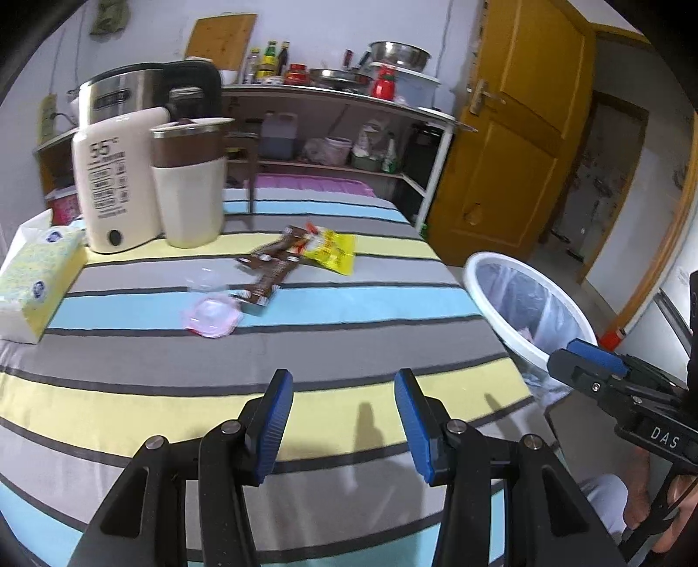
How far into the scene is the spot at pixel (476, 288), counting from the camera? (in cm)
Answer: 29.0 centimetres.
Determine whether the spot at pixel (378, 169) is positioned farther from the camera than the spot at pixel (372, 445). (Y/N)
Answer: Y.
Camera distance of the spot at pixel (414, 135)? (in cm)
Answer: 110.5 centimetres.
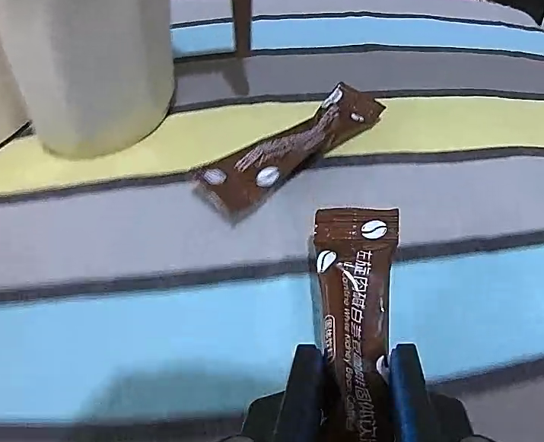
How far into the scene is the spot at pixel (333, 47), counting from the camera? (in cm)
Answer: 26.7 centimetres.
Determine whether the spot at pixel (50, 81) is positioned farther from the camera than the spot at pixel (40, 0). (Y/N)
Answer: Y.
Camera distance of the spot at pixel (96, 12)? (in cm)
Answer: 15.5 centimetres.
